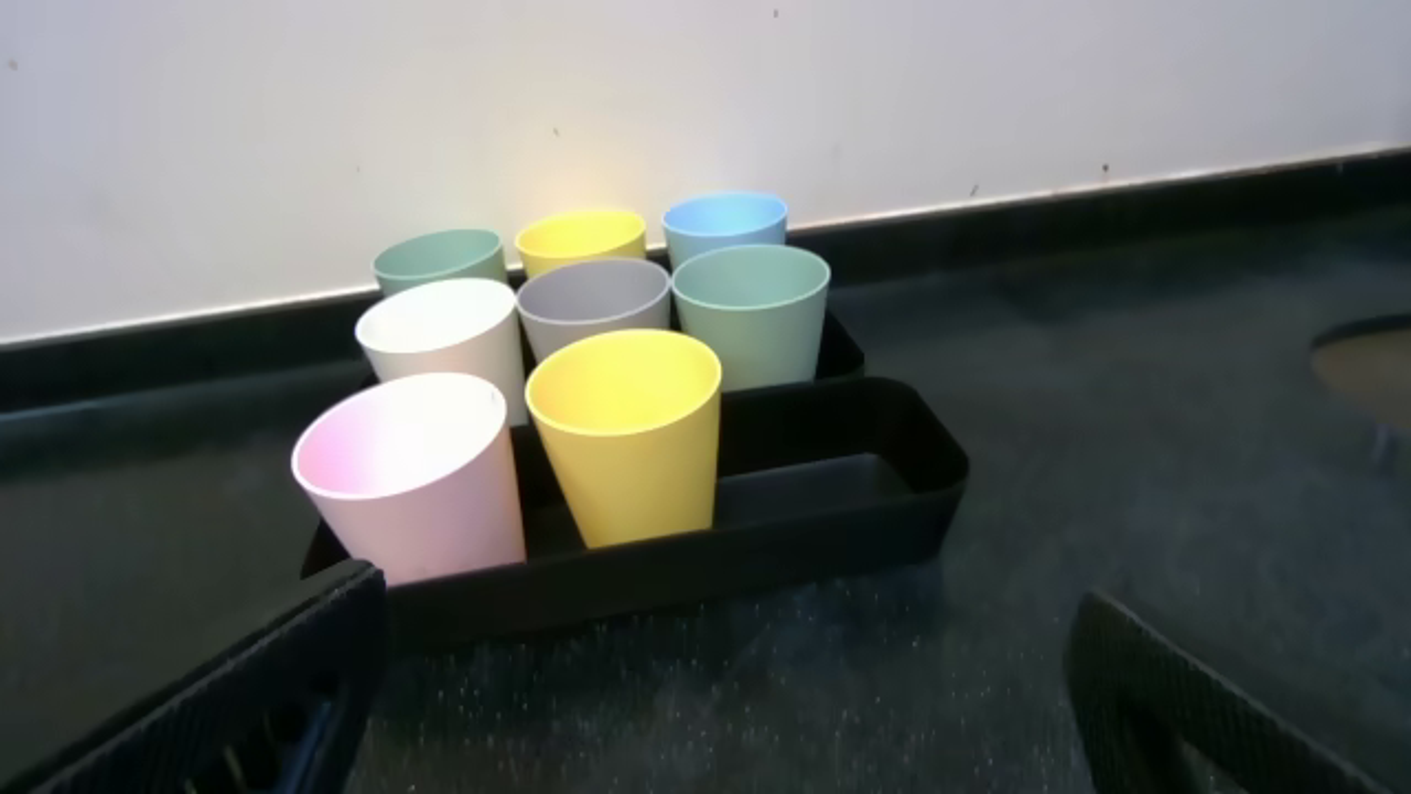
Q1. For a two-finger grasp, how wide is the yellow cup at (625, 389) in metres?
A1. 0.064 m

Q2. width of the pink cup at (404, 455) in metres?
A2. 0.068 m

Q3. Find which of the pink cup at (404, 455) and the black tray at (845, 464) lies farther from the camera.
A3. the black tray

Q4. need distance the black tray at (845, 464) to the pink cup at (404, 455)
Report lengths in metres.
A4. 0.208 m

